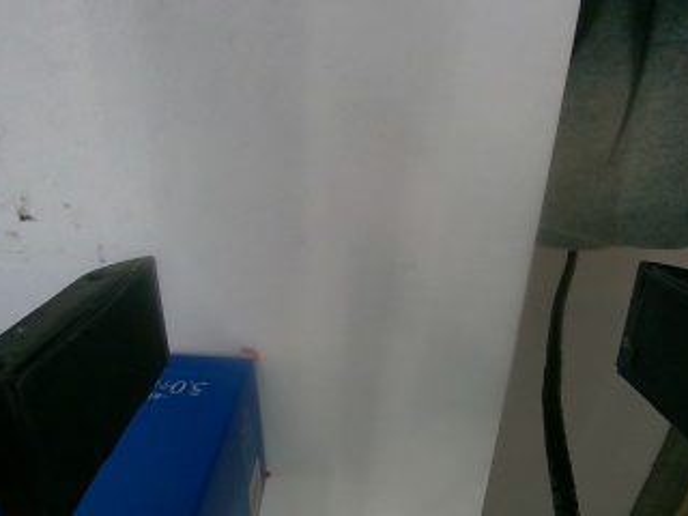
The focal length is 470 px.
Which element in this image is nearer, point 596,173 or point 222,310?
point 222,310

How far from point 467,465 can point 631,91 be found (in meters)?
0.266

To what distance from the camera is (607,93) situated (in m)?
0.314

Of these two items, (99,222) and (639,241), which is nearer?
(99,222)

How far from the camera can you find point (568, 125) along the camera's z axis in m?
0.320

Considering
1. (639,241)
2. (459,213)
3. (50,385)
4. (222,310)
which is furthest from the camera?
(639,241)

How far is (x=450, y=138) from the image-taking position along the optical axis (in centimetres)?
20.9

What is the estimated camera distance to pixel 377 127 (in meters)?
0.209

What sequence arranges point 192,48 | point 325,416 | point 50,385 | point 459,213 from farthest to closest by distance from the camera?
point 325,416 → point 459,213 → point 192,48 → point 50,385

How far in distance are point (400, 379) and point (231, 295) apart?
105 millimetres

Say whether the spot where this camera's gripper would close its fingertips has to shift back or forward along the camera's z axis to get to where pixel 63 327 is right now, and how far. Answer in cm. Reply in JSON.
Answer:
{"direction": "back", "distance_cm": 4.6}

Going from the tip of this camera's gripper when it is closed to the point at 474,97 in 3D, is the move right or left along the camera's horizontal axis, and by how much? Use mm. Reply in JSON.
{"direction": "right", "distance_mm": 46}

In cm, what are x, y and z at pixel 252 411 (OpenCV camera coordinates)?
(-5.1, 8.5, 25.9)

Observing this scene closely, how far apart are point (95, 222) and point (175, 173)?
0.052m

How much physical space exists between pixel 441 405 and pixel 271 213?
0.479 ft

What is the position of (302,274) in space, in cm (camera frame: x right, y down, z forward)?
(-2.1, 0.8, 24.0)

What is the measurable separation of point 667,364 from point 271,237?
7.13 inches

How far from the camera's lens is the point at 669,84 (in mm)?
301

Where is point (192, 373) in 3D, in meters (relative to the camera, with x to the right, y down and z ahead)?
(-0.081, 0.061, 0.248)

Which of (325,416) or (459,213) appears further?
(325,416)

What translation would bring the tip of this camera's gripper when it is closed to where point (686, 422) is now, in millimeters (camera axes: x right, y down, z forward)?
(46, 19, -38)

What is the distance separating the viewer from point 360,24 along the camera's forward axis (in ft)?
0.631

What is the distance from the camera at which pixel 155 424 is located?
21.5cm

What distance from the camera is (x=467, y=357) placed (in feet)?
0.835

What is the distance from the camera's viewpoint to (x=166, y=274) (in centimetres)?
24.4

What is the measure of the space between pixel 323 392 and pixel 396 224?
0.360 ft

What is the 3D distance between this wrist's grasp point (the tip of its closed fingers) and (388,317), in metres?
0.136
